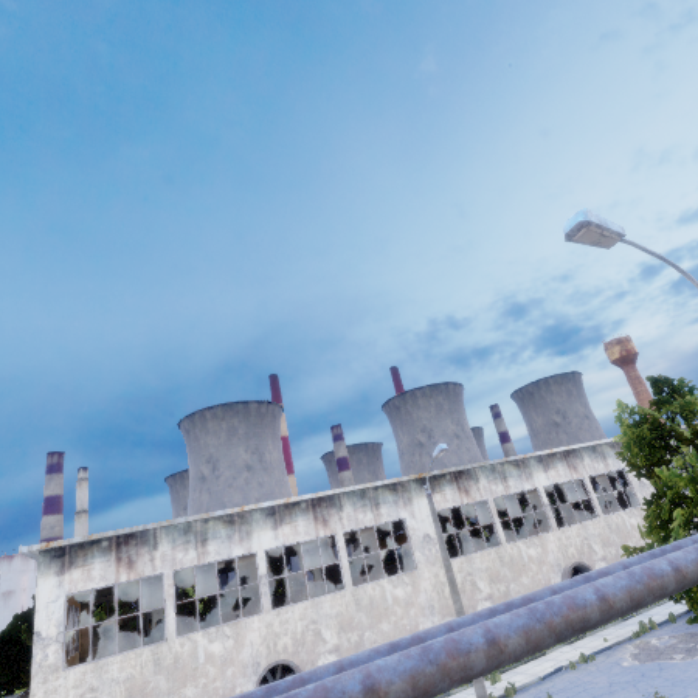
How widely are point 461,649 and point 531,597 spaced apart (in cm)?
249

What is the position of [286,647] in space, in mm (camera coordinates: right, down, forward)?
(-2700, 13386, 23620)

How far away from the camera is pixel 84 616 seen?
3675 cm

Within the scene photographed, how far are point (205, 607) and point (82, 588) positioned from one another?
24535 millimetres

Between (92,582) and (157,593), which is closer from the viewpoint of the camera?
(92,582)

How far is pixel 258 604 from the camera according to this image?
40.6m

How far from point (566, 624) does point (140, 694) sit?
20.3 metres

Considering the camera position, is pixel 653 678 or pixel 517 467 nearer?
pixel 653 678

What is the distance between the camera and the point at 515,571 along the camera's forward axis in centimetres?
2894

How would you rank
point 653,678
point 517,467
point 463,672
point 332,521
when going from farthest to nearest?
point 517,467 > point 332,521 > point 653,678 > point 463,672

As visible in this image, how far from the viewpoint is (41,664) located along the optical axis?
2067 cm

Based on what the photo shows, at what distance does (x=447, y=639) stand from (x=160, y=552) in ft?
64.9

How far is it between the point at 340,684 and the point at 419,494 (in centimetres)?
2337

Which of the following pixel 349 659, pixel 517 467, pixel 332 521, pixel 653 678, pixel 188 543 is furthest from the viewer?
pixel 517 467

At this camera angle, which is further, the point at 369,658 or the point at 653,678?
the point at 653,678

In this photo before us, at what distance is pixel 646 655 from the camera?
2244 cm

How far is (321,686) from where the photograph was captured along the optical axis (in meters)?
6.33

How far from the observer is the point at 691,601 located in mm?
13471

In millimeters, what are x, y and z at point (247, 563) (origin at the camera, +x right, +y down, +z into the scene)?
(-7878, 17043, 41467)

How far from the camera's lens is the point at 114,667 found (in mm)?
21359

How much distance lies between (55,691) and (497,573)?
829 inches

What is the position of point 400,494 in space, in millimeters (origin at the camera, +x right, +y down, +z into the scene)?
(3058, 8155, 28566)

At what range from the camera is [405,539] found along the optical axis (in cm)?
3495
